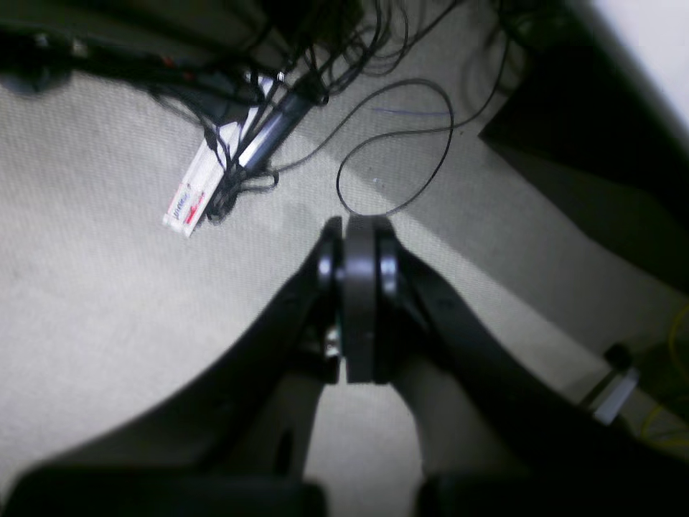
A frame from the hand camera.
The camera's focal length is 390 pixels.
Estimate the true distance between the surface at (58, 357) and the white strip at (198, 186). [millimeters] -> 610
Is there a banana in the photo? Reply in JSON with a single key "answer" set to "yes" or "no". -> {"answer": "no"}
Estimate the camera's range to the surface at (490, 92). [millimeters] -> 811
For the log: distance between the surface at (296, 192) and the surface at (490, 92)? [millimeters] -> 466
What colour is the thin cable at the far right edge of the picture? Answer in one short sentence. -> The cable is yellow.
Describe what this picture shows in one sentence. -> A dark gripper points down over a plain grey floor, with tangled black cables and a long white object near the top and a dark object with a white surface at the upper right.
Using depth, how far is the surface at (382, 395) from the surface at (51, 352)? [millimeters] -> 864
